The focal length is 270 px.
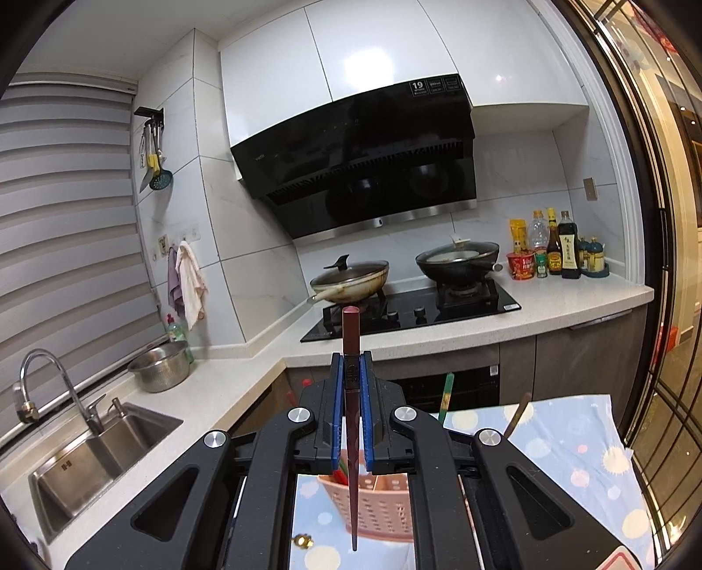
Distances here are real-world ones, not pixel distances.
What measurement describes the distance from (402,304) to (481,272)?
1.124 feet

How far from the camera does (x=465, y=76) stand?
63.8cm

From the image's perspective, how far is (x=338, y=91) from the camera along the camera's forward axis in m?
0.760

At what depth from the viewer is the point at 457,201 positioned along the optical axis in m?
1.067

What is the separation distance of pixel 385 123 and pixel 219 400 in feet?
3.254

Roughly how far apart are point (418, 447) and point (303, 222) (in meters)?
1.247

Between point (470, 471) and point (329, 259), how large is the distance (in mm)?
1327

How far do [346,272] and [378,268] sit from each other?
0.120 m

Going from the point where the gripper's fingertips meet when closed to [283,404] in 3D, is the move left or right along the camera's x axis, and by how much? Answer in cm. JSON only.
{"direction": "left", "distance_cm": 23.1}

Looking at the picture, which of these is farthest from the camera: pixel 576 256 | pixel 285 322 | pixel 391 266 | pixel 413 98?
pixel 391 266

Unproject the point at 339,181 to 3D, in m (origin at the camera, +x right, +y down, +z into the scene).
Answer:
(-0.053, -0.462, 1.044)

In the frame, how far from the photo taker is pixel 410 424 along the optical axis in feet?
0.241

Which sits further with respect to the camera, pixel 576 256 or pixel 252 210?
pixel 252 210

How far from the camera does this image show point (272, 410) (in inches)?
30.09

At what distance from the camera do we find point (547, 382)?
0.670m

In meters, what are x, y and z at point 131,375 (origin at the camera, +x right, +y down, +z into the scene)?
(-0.869, 0.316, 0.769)

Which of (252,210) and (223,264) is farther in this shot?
(252,210)

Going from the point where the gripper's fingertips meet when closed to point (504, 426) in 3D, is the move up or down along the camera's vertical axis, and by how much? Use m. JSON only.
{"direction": "down", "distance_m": 0.202}

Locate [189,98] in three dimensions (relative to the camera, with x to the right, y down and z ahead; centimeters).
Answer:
(-63.7, -76.5, 70.5)

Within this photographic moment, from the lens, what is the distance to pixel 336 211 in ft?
3.850

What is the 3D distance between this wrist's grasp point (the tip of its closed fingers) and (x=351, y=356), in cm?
1.4

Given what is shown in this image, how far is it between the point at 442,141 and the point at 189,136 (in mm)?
917

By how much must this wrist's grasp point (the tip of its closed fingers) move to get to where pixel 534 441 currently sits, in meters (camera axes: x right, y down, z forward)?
(0.309, 0.215, 0.210)

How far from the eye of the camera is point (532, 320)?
63.7 centimetres

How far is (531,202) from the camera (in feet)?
3.388

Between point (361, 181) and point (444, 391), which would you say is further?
point (361, 181)

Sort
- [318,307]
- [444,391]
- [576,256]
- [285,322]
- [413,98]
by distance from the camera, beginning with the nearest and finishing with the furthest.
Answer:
[444,391], [413,98], [576,256], [285,322], [318,307]
